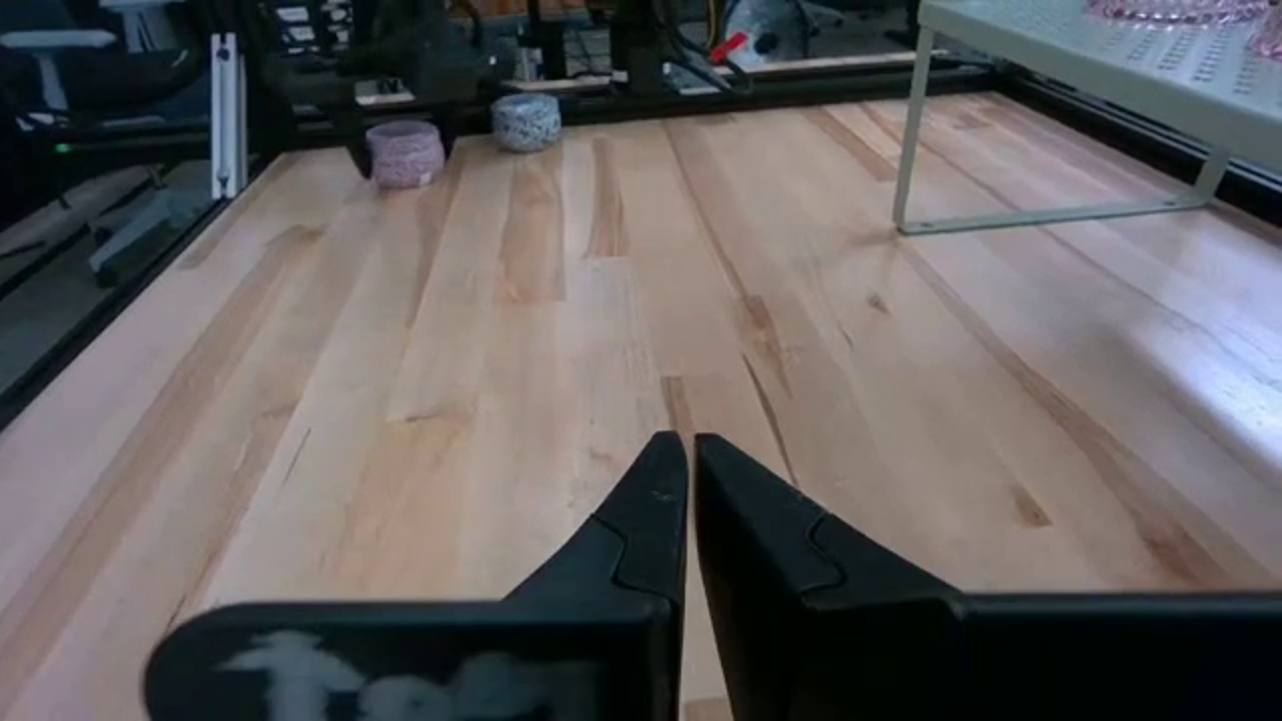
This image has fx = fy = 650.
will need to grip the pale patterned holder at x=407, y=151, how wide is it 5.5 centimeters.
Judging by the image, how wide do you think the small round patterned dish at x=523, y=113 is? 5.9 centimeters.
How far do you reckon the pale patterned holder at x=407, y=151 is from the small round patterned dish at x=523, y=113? 11.4 centimeters.
